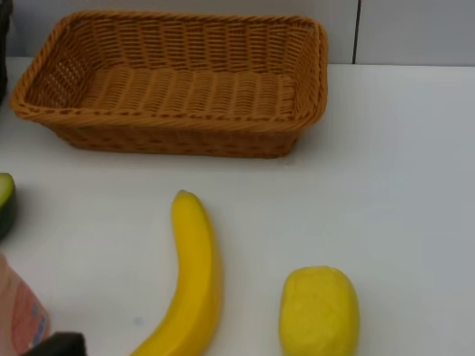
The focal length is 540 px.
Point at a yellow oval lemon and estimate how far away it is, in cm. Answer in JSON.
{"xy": [319, 304], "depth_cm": 37.5}
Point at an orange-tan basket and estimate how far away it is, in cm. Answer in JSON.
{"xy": [119, 81], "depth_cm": 63.1}
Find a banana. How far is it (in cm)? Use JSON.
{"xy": [178, 342], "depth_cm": 38.5}
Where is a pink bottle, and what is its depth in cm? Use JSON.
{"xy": [24, 322], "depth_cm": 38.9}
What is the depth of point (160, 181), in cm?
54.1
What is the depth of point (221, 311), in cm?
43.2
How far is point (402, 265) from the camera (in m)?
0.464
